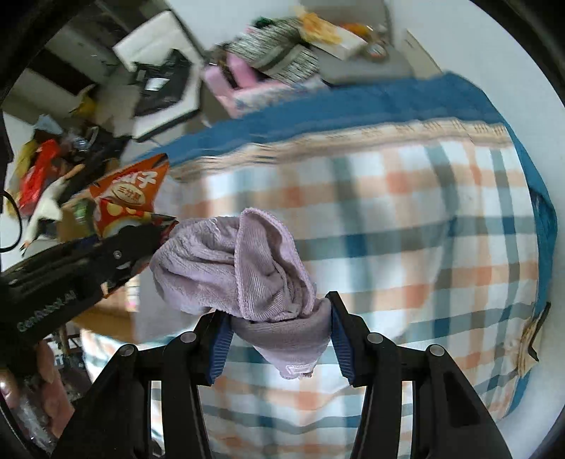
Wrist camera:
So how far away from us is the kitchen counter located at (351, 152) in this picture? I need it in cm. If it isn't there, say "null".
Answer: null
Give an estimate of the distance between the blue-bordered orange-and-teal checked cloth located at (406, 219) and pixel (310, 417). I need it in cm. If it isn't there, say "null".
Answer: 31.8 cm
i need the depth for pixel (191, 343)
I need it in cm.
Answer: 7.0 cm
